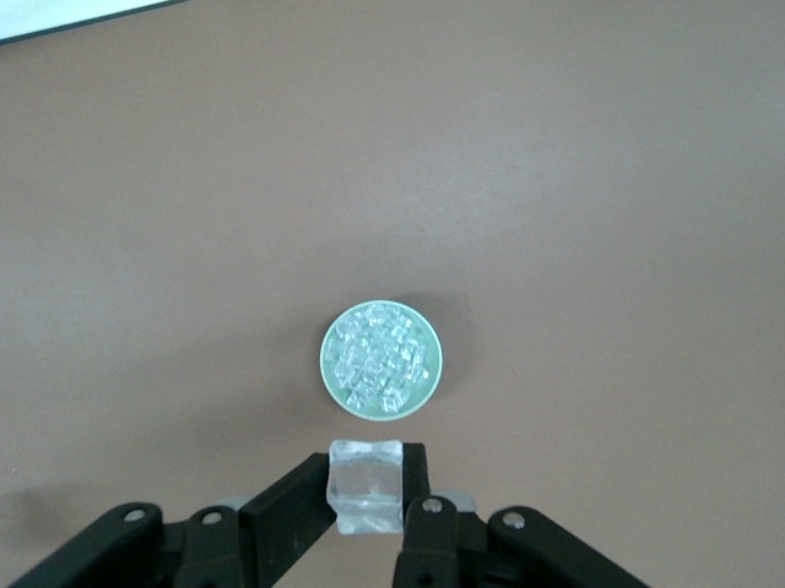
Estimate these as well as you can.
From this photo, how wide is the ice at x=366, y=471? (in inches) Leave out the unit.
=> 0.8
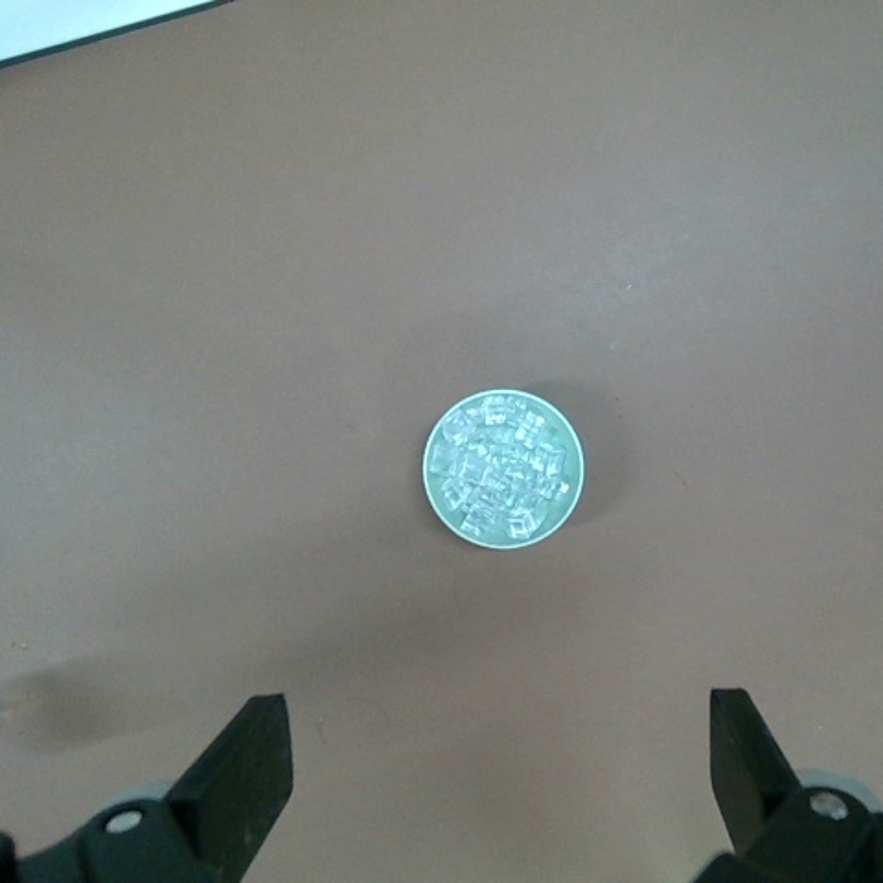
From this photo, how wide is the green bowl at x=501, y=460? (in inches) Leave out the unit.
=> 5.3
